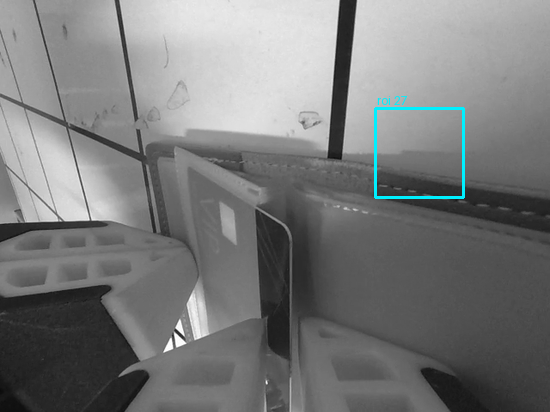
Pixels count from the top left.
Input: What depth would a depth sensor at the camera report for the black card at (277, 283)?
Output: 8.5 centimeters
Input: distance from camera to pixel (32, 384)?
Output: 9.6 centimeters
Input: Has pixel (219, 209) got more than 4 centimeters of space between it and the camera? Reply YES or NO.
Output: YES
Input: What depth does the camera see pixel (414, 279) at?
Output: 6.6 centimeters
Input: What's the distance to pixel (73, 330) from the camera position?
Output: 9.5 centimeters
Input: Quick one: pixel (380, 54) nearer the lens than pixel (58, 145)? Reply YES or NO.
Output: YES
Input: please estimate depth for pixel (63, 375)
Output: 9.9 centimeters
